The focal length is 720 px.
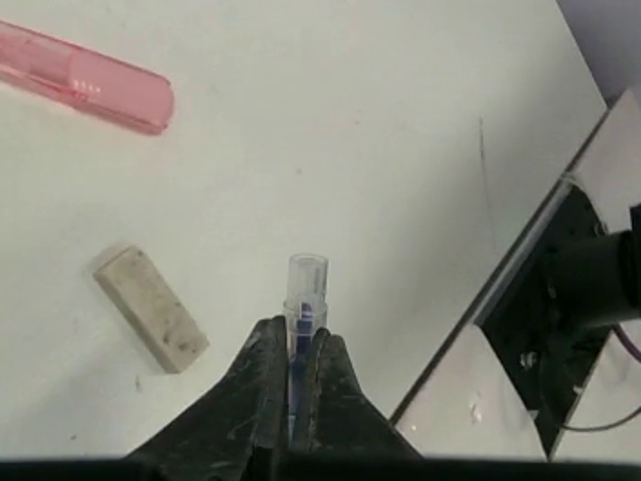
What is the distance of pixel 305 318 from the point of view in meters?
0.137

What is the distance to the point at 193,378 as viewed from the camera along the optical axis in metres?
0.310

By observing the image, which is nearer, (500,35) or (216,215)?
(216,215)

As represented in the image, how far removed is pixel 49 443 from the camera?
0.262 meters

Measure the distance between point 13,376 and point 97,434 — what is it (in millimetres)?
39

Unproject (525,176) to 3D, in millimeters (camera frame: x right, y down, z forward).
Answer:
(157, -48, 546)

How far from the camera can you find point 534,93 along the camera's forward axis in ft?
1.927

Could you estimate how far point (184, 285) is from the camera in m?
0.319

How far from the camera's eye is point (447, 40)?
0.515 meters

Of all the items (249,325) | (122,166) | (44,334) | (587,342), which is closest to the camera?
(44,334)

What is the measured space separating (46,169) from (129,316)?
0.068 m

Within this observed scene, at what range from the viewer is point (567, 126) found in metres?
0.615

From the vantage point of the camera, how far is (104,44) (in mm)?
322

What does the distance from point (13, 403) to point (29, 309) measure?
0.036m

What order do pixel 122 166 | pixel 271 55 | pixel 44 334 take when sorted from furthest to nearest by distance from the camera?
1. pixel 271 55
2. pixel 122 166
3. pixel 44 334

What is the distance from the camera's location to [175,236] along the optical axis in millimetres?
321

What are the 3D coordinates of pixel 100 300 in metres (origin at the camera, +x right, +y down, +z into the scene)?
(-0.089, 0.025, 0.290)

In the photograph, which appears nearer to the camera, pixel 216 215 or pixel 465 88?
pixel 216 215

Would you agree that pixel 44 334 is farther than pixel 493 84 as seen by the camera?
No

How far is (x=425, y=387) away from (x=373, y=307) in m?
0.056

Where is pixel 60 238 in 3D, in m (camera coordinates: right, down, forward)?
(-0.103, -0.001, 0.285)
